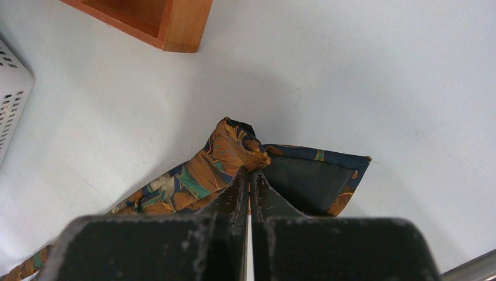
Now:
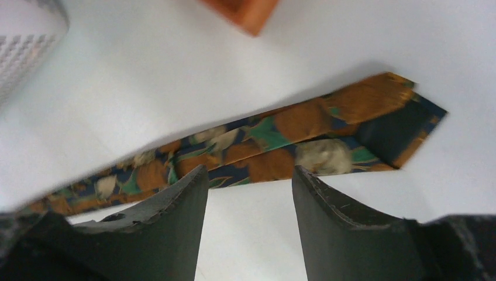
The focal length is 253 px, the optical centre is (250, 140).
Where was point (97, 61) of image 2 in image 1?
[66, 106]
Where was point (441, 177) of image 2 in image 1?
[418, 164]
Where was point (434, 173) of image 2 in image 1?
[410, 161]
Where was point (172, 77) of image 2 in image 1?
[131, 108]
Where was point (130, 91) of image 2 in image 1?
[99, 129]
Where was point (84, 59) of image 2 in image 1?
[54, 106]
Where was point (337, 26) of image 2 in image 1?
[272, 23]
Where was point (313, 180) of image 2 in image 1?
on the gripper
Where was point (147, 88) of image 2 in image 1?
[112, 123]
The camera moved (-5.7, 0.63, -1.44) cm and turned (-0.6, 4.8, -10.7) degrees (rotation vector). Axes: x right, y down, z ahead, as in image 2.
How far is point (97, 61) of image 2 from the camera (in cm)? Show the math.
Match in image 1: (66, 106)
Lens distortion: small
Corrected for the turn = (66, 106) rotated by (0.6, -4.8, 10.7) degrees = (42, 63)
Shift in x = 42 - 97 = -55 px
Pixels from centre = 42 - 250 = -208 px
Depth = (focal length * move right - pixels from centre * move ahead) / shift = (253 * (-5.7) - (-208) * (-1.44)) / (-55) = (-1442.1 - 299.52) / (-55) = -1741.62 / (-55) = 31.7 cm
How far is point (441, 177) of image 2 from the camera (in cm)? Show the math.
Match in image 1: (418, 164)
Lens distortion: small
Corrected for the turn = (418, 164) rotated by (0.6, -4.8, 10.7) degrees = (382, 188)
Shift in x = 382 - 441 = -59 px
Pixels from centre = 382 - 250 = 132 px
Depth = (focal length * move right - pixels from centre * move ahead) / shift = (253 * (-5.7) - 132 * (-1.44)) / (-59) = (-1442.1 - (-190.08)) / (-59) = -1252.02 / (-59) = 21.2 cm
